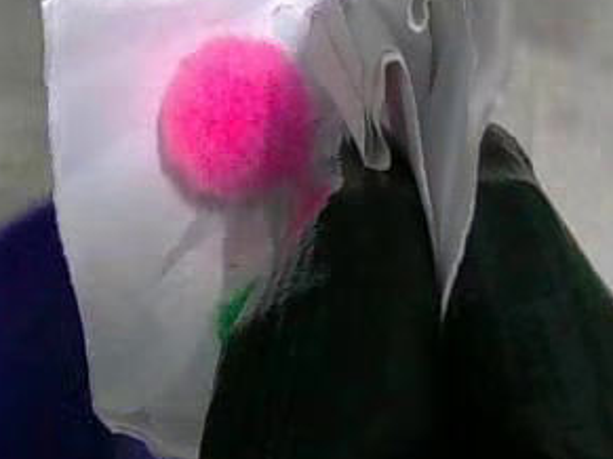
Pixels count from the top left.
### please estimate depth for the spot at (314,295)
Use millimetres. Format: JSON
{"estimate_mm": 63}

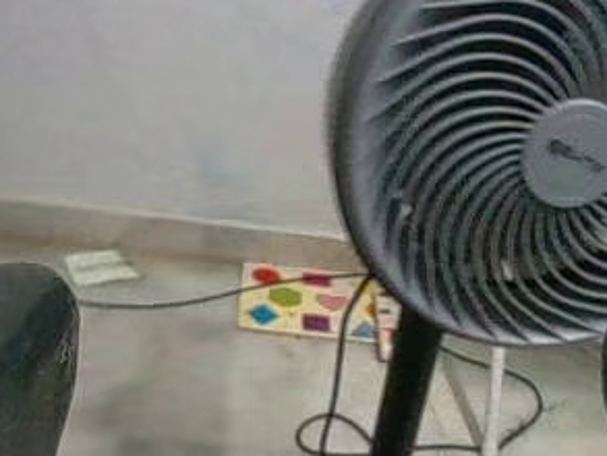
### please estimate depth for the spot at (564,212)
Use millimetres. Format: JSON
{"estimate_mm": 488}

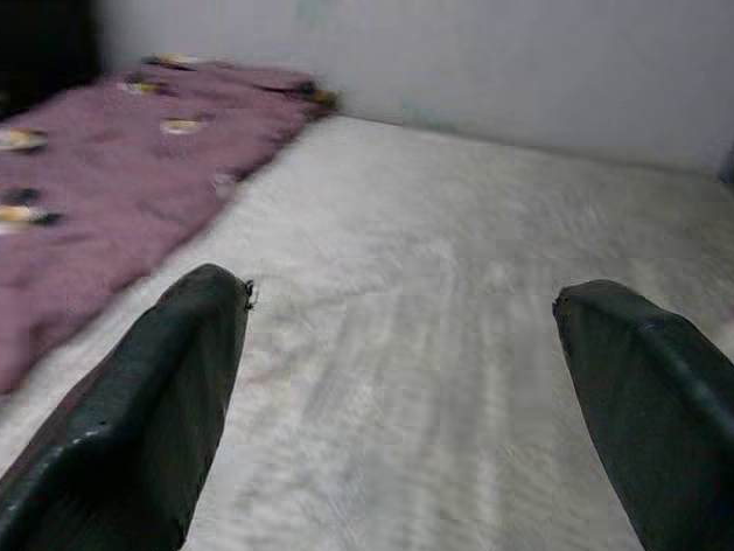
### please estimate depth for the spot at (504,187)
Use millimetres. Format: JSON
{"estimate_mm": 1042}

